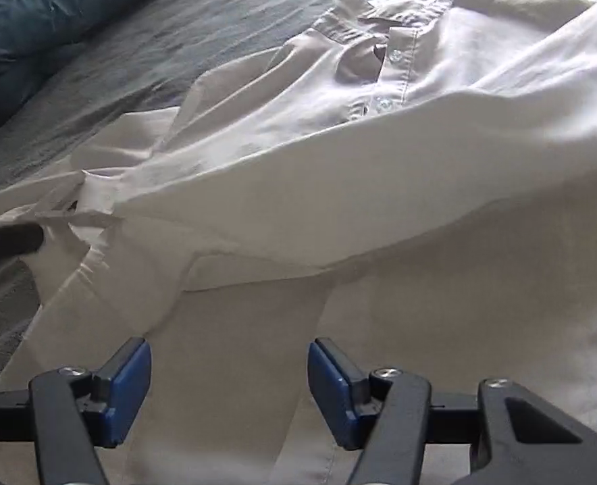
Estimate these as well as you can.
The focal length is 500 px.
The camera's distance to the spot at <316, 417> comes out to 7.4 inches.
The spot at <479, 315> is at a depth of 7.5 inches.
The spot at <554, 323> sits 6.8 inches from the camera.
